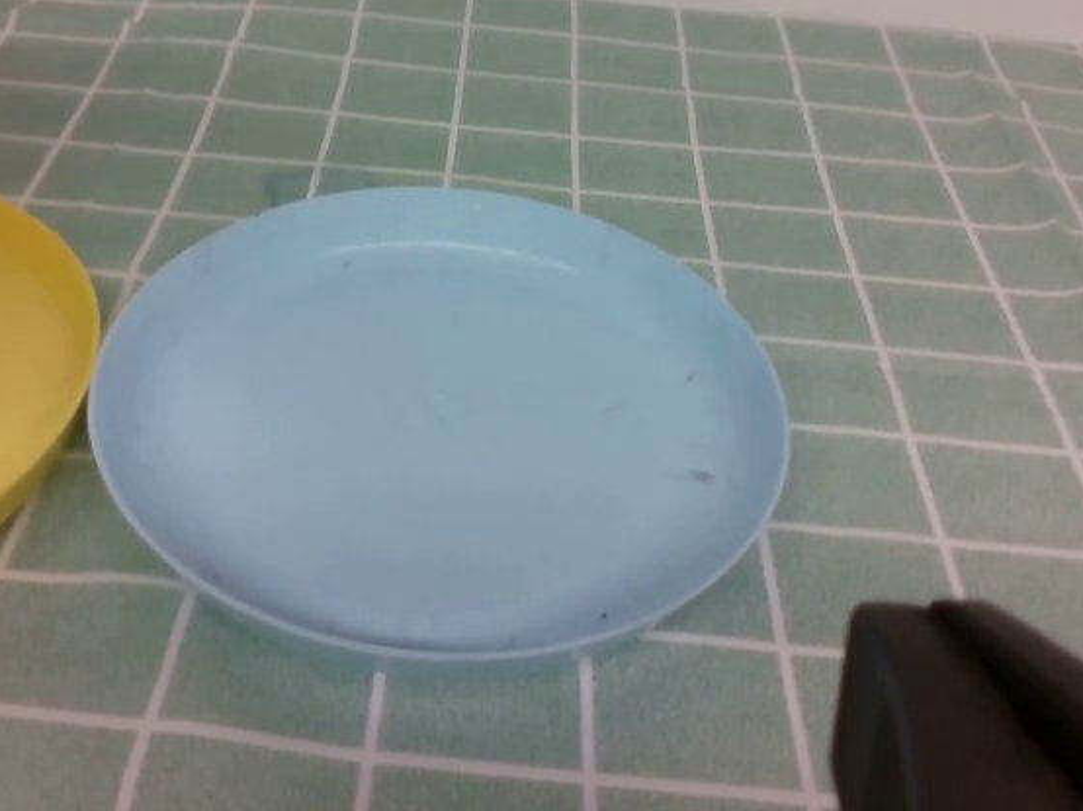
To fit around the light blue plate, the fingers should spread 19.0 centimeters.
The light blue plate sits 34.1 centimeters from the camera.
